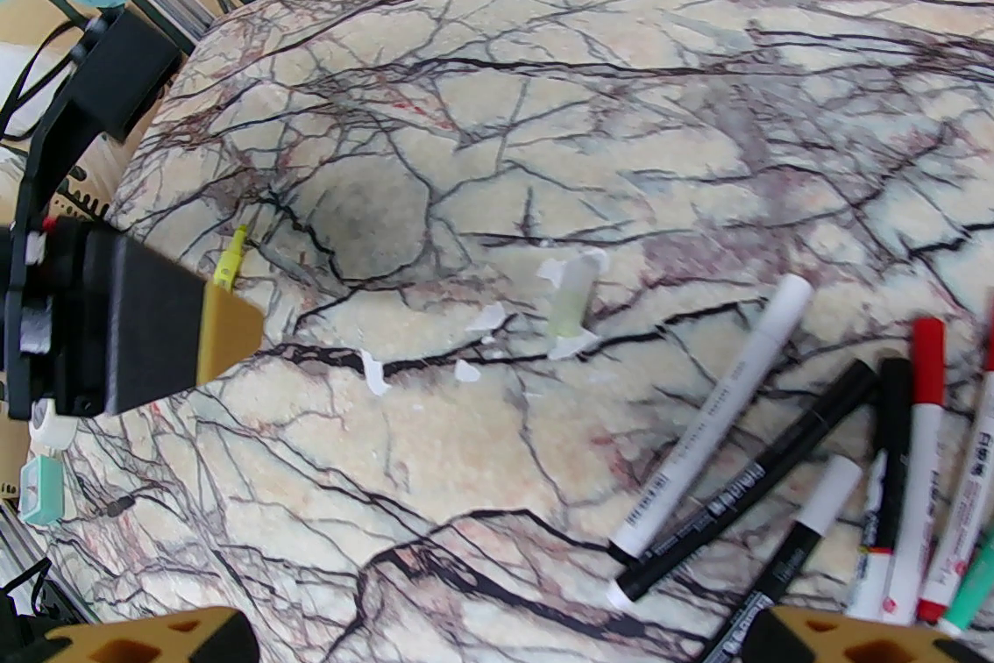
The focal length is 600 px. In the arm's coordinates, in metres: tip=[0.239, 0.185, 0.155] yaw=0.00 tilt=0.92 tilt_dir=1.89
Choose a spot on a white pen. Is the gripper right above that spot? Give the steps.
White pen: pixel (701, 435)
Going straight down, the gripper lands at: (651, 565)
Error right in the picture ≈ 0.023 m
Error up in the picture ≈ 0.052 m
Picture right, in the arm's axes = (cos(yaw), sin(yaw)) = (cos(0.00), sin(0.00)) = (1.000, 0.000)
Picture up, in the arm's axes = (-sin(yaw), cos(yaw)) = (0.000, 1.000)
Move = error right × picture right + error up × picture up = 0.023 × (1.000, 0.000) + 0.052 × (0.000, 1.000) = (0.023, 0.052) m
New position = tip + move = (0.239, 0.185) + (0.023, 0.052) = (0.262, 0.237) m
Distance to move = √(0.023² + 0.052²) = 0.057 m
Lined up (within 0.02 m)? 0.057 ≥ 0.02, so no
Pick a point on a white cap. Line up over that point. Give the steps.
White cap: pixel (785, 298)
Going straight down, the gripper lands at: (651, 565)
Error right in the picture ≈ 0.067 m
Error up in the picture ≈ 0.107 m
Picture right, in the arm's axes = (cos(yaw), sin(yaw)) = (cos(0.00), sin(0.00)) = (1.000, 0.000)
Picture up, in the arm's axes = (-sin(yaw), cos(yaw)) = (0.000, 1.000)
Move = error right × picture right + error up × picture up = 0.067 × (1.000, 0.000) + 0.107 × (0.000, 1.000) = (0.067, 0.107) m
New position = tip + move = (0.239, 0.185) + (0.067, 0.107) = (0.306, 0.292) m
Distance to move = √(0.067² + 0.107²) = 0.126 m
Already lined up (within 0.02 m)? 0.126 ≥ 0.02, so no
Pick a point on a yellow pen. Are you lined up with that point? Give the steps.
Yellow pen: pixel (231, 267)
Going straight down, the gripper lands at: (651, 565)
Error right in the picture ≈ -0.283 m
Error up in the picture ≈ 0.194 m
Picture right, in the arm's axes = (cos(yaw), sin(yaw)) = (cos(0.00), sin(0.00)) = (1.000, 0.000)
Picture up, in the arm's axes = (-sin(yaw), cos(yaw)) = (0.000, 1.000)
Move = error right × picture right + error up × picture up = -0.283 × (1.000, 0.000) + 0.194 × (0.000, 1.000) = (-0.283, 0.194) m
New position = tip + move = (0.239, 0.185) + (-0.283, 0.194) = (-0.044, 0.379) m
Distance to move = √((-0.283)² + 0.194²) = 0.343 m
Lined up (within 0.02 m)? 0.343 ≥ 0.02, so no
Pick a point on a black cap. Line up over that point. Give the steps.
Black cap: pixel (893, 382)
Going straight down, the gripper lands at: (651, 565)
Error right in the picture ≈ 0.110 m
Error up in the picture ≈ 0.062 m
Picture right, in the arm's axes = (cos(yaw), sin(yaw)) = (cos(0.00), sin(0.00)) = (1.000, 0.000)
Picture up, in the arm's axes = (-sin(yaw), cos(yaw)) = (0.000, 1.000)
Move = error right × picture right + error up × picture up = 0.110 × (1.000, 0.000) + 0.062 × (0.000, 1.000) = (0.110, 0.062) m
New position = tip + move = (0.239, 0.185) + (0.110, 0.062) = (0.349, 0.247) m
Distance to move = √(0.110² + 0.062²) = 0.126 m
Already lined up (within 0.02 m)? 0.126 ≥ 0.02, so no
